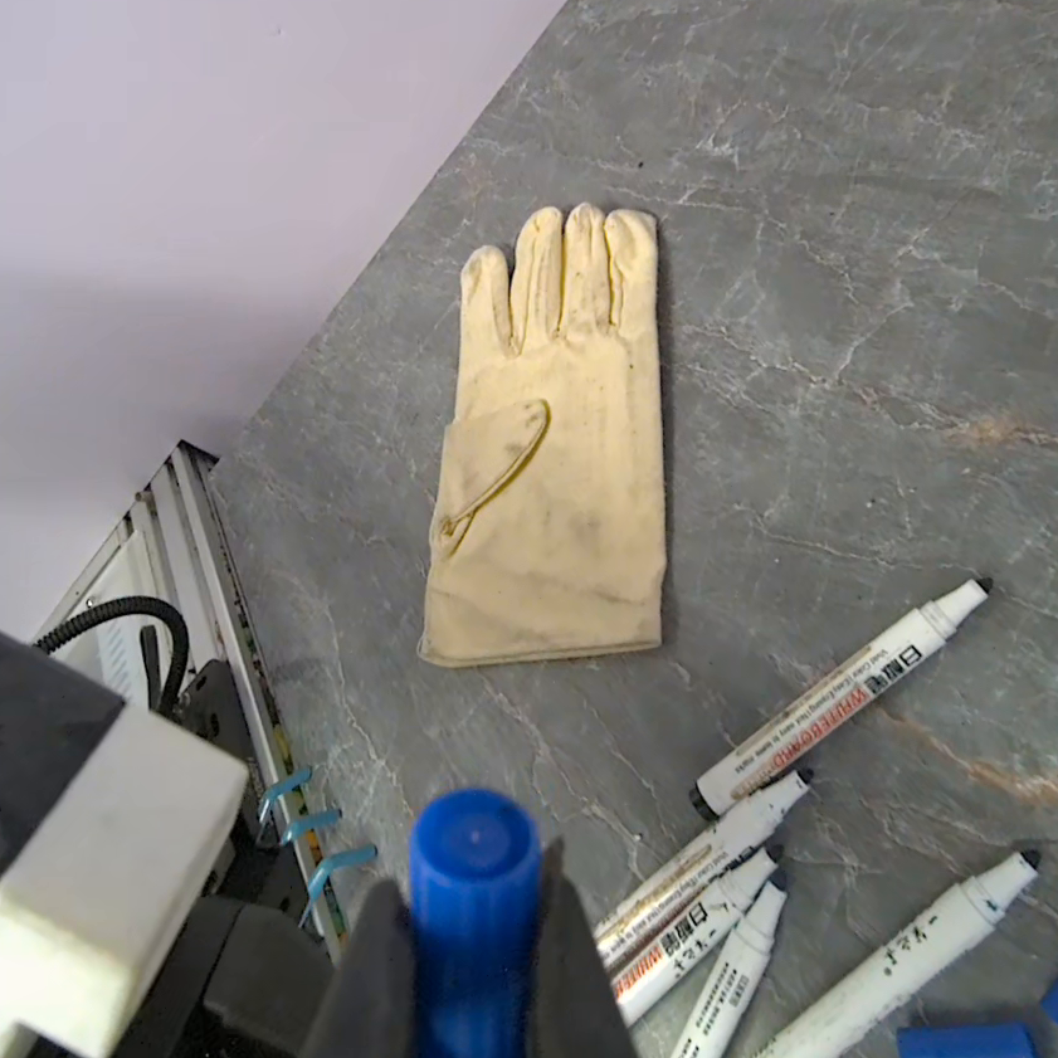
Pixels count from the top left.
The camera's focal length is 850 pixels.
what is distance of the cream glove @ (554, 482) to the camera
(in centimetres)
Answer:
41.9
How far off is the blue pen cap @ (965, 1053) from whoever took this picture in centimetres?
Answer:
23.4
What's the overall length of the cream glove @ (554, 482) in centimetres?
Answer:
23.2
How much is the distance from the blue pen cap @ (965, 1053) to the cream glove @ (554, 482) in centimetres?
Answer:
25.1
